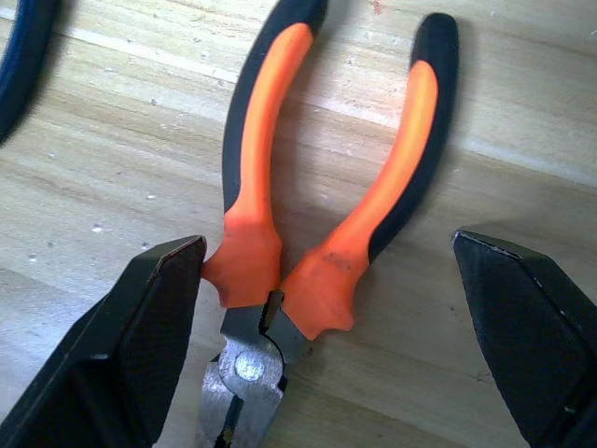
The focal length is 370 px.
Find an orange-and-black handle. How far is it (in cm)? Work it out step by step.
Pixel: (318, 289)
Edges: (303, 332), (458, 41)
Apparent size = √((458 − 303)² + (332 − 41)²) = 330 px
Actual size ≈ 8.7 cm
Depth = focal length × actual size ÷ apparent size = 370 × 8.7 ÷ 330 = 9.8 cm
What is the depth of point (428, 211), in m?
0.11
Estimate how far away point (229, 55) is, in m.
0.12
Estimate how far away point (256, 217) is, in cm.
9.6
